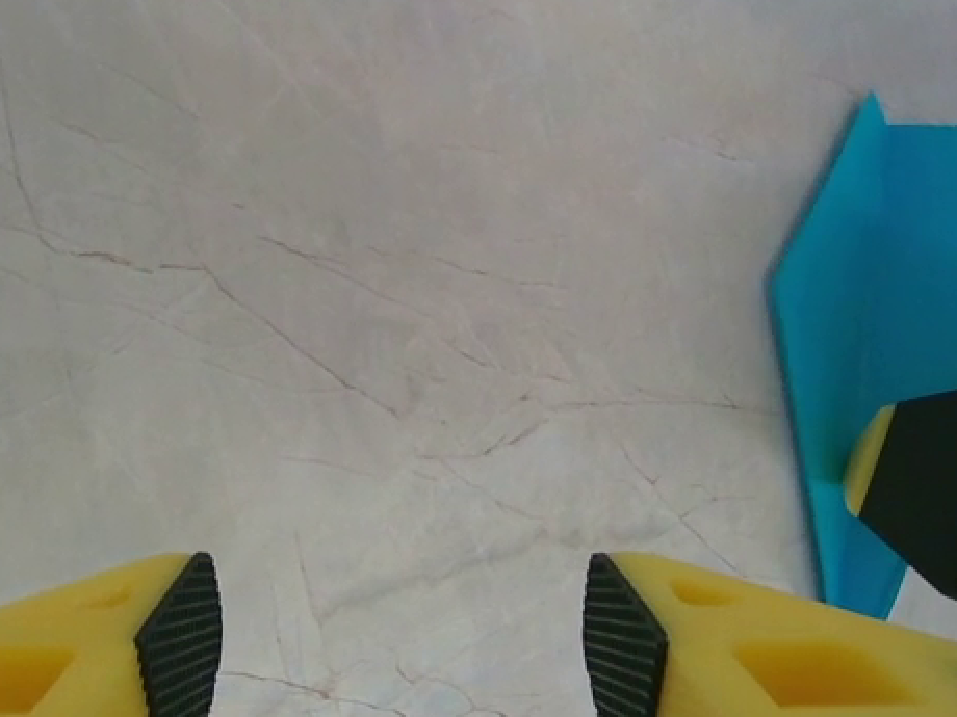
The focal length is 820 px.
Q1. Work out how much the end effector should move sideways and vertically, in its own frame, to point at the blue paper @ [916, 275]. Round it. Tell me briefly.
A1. It's 18 cm right and 5 cm down.

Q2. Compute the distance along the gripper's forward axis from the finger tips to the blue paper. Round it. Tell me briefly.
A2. About 18 cm, forward only.

